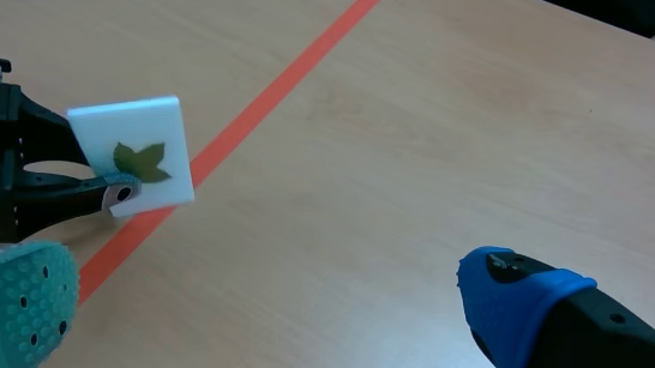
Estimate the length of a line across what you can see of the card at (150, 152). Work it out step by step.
True size ≈ 6.0 cm
Opposite edges: (89, 163), (186, 147)
Size in the image = √((186 − 89)² + (163 − 147)²) = 98 px
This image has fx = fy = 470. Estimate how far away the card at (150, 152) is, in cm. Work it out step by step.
Distance = focal length × true size ÷ size in the image = 470 × 6.0 ÷ 98 = 28.8 cm
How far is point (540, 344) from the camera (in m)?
0.09
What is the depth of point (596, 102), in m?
0.46
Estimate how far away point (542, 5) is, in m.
0.54
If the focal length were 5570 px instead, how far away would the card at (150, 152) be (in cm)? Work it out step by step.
Distance = focal length × true size ÷ size in the image = 5570 × 6.0 ÷ 98 = 341.0 cm
